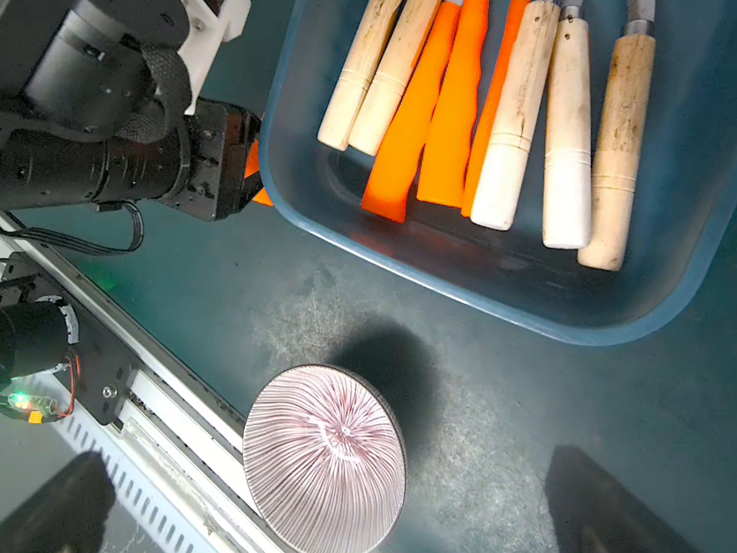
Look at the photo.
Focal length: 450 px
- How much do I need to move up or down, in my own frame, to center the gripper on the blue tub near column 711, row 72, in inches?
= 1.8 up
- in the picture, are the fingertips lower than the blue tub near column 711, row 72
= yes
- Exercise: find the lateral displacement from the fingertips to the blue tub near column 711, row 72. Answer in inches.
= 8.8 to the right
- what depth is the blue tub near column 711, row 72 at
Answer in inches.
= 10.2
